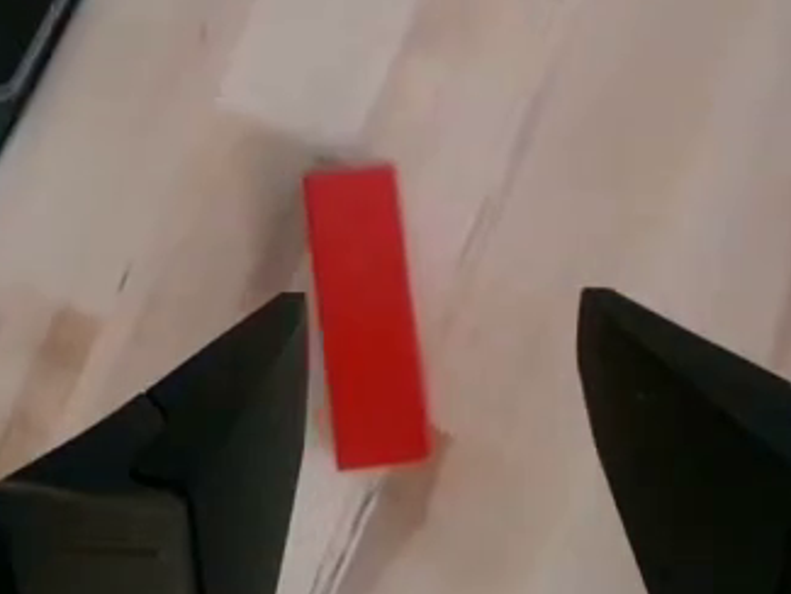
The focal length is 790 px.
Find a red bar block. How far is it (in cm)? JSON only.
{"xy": [368, 315], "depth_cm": 20.5}
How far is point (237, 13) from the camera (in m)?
0.232
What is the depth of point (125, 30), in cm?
23.4
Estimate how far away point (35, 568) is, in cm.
3.9
